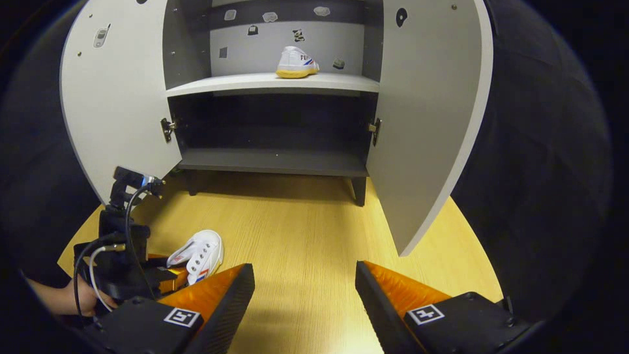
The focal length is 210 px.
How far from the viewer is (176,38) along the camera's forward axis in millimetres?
317

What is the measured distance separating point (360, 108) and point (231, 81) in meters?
0.349

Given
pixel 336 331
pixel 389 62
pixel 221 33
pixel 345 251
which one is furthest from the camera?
pixel 221 33

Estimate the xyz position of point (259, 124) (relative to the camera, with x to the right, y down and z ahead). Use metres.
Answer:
(-0.189, -0.204, 0.680)

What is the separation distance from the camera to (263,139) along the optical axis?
57.2cm

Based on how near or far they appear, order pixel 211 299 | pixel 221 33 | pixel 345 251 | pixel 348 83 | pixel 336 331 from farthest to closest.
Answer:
1. pixel 221 33
2. pixel 345 251
3. pixel 348 83
4. pixel 336 331
5. pixel 211 299

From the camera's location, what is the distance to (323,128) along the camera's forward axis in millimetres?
666

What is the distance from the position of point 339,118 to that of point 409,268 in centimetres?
55.7

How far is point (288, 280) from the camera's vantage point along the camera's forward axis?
0.342 m

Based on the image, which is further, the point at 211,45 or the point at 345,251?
the point at 211,45

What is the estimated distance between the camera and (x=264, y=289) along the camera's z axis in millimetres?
317

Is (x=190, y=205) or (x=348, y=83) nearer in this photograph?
(x=348, y=83)

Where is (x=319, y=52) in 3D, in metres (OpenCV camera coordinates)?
(0.022, -0.431, 0.530)

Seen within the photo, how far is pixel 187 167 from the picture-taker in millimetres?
443

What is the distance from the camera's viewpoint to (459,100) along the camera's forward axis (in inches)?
5.66

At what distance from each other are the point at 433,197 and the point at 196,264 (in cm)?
36.0

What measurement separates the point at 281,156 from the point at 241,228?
21.7cm

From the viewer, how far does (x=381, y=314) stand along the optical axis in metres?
0.081

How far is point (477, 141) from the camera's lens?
0.726m

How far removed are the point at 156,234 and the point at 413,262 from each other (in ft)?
1.968

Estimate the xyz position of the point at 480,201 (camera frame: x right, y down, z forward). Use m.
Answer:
(0.759, 0.129, 0.719)

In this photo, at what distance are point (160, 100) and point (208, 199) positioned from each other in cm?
32.2

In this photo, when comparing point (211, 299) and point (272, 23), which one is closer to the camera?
point (211, 299)
